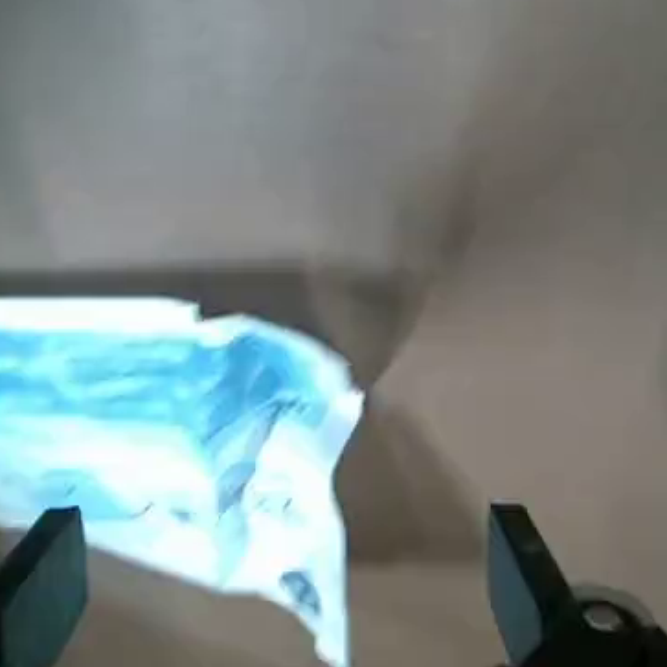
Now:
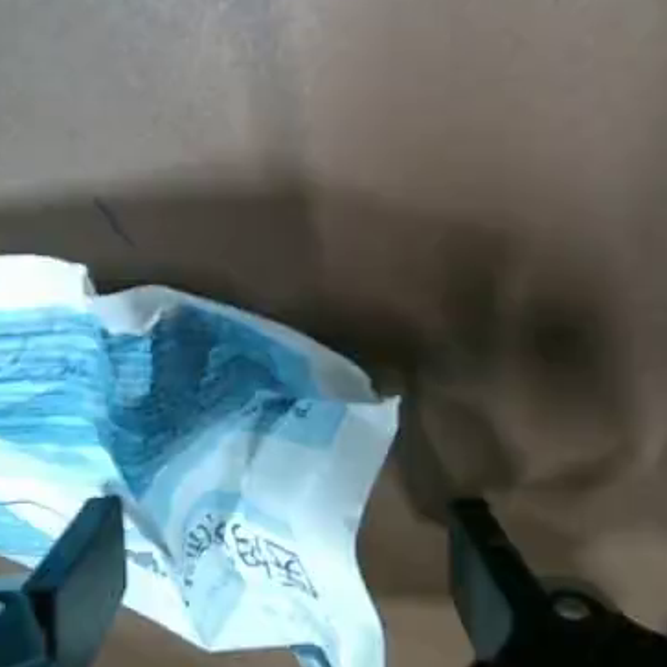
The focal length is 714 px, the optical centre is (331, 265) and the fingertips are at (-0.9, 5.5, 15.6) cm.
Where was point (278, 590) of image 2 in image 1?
[278, 527]
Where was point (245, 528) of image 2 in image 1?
[257, 487]
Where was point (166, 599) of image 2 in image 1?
[196, 550]
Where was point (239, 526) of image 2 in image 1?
[254, 486]
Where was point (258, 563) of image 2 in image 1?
[265, 511]
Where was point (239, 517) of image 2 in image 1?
[254, 479]
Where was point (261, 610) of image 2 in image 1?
[265, 547]
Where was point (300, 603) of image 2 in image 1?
[292, 534]
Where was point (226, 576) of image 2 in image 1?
[242, 526]
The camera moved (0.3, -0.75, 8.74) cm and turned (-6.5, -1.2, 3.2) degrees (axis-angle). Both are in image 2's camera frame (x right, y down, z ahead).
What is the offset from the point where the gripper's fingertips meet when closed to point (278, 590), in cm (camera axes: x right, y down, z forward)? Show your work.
Match in image 1: (278, 527)
Lens distortion: small
With the camera's turn undone = (278, 527) rotated by (6.5, 1.2, -3.2) degrees = (307, 440)
Parallax in y = 440 - 590 = -150 px
Pixels from centre = 440 - 265 = 175 px
Depth = (focal length * move down - pixels from centre * move ahead) / parallax = (714 * (-0.75) - 175 * 8.74) / (-150) = (-535.5 - 1529.5) / (-150) = -2065 / (-150) = 13.8 cm
Right of the camera = (x - centre x) * depth / focal length = (278 - 331) * 13.8 / 714 = -1.0 cm
Down from the camera = (y - centre y) * depth / focal length = (590 - 265) * 13.8 / 714 = 6.3 cm
From the fingertips = (right, down, depth) - fingertips = (-1.0, 6.3, 13.8) - (-0.9, 5.5, 15.6) = (-0.1, 0.8, -1.8) cm
Would the fingertips close on that exact spot? yes
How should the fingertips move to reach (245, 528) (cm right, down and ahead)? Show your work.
Match in image 1: (257, 487)
Lens distortion: small
With the camera's turn undone = (257, 487) rotated by (6.5, 1.2, -3.2) degrees = (284, 404)
Parallax in y = 404 - 528 = -124 px
Pixels from centre = 404 - 265 = 139 px
Depth = (focal length * move down - pixels from centre * move ahead) / parallax = (714 * (-0.75) - 139 * 8.74) / (-124) = (-535.5 - 1214.86) / (-124) = -1750.36 / (-124) = 14.1 cm
Right of the camera = (x - centre x) * depth / focal length = (245 - 331) * 14.1 / 714 = -1.7 cm
Down from the camera = (y - centre y) * depth / focal length = (528 - 265) * 14.1 / 714 = 5.2 cm
From the fingertips = (right, down, depth) - fingertips = (-1.7, 5.2, 14.1) - (-0.9, 5.5, 15.6) = (-0.8, -0.3, -1.5) cm
Would the fingertips close on that exact spot? yes
